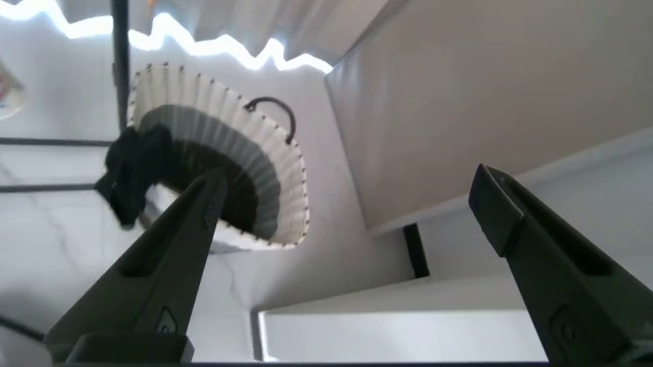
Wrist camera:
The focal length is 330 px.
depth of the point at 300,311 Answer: 859 mm
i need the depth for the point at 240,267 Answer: 1109 mm
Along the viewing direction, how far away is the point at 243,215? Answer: 1054 mm
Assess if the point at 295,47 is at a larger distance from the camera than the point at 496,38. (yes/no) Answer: yes
